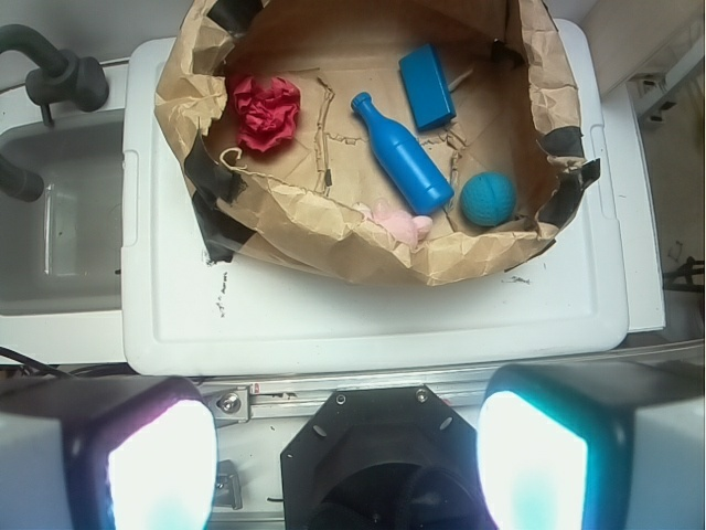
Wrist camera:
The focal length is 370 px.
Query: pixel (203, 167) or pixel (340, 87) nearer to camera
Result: pixel (203, 167)
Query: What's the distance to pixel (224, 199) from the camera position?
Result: 19.9 centimetres
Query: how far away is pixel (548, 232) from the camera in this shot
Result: 19.4 centimetres
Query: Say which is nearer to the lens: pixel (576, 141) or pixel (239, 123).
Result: pixel (576, 141)
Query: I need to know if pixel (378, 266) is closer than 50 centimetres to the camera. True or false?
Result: true
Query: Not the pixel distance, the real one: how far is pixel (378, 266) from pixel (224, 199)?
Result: 9.3 centimetres
